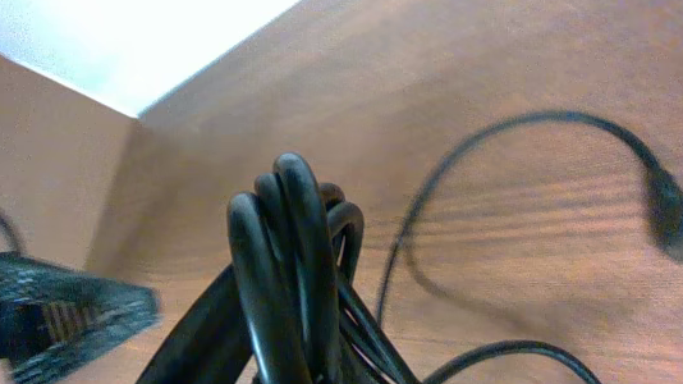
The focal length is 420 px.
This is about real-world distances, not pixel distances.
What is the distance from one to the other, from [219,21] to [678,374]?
2.347 feet

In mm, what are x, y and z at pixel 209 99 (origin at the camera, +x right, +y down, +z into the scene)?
(-233, -163, 721)

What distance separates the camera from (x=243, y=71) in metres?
0.67

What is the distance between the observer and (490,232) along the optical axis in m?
0.29

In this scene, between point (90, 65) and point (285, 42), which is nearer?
point (285, 42)

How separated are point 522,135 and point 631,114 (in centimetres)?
6.4

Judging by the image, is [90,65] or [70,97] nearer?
[90,65]

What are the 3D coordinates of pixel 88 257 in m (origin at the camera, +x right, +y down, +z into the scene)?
(-0.541, 0.141, 0.853)

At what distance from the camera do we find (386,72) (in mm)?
432

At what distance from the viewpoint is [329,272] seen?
0.231ft

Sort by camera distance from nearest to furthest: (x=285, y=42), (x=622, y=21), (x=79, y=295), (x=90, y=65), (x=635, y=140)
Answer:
(x=79, y=295) < (x=635, y=140) < (x=622, y=21) < (x=285, y=42) < (x=90, y=65)

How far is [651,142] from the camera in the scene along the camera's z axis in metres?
0.25

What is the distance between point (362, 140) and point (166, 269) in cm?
37.0

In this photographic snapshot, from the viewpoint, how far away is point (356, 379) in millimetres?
75

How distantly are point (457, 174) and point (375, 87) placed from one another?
0.15 meters

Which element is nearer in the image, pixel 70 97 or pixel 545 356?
pixel 545 356

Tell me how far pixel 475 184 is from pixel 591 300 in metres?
0.11

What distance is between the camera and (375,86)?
1.431 ft

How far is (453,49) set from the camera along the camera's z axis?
1.257 feet

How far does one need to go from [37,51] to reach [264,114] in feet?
1.94

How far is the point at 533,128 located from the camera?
11.92 inches

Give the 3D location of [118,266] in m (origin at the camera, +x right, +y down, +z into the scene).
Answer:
(-0.405, 0.135, 0.725)

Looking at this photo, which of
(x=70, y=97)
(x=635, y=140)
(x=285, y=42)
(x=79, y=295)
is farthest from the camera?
(x=70, y=97)
